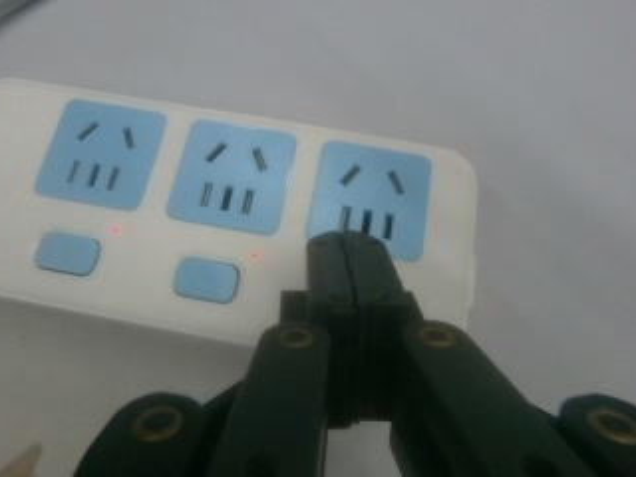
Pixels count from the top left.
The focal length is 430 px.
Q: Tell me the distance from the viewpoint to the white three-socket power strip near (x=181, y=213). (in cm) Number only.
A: 12.7
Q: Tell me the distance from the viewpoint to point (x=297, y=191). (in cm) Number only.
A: 13.0
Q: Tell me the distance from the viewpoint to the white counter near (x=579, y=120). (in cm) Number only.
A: 17.6
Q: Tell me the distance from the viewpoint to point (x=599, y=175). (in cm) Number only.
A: 17.0
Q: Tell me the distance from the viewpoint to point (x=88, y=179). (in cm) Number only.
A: 12.9
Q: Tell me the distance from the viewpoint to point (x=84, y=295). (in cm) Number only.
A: 12.0
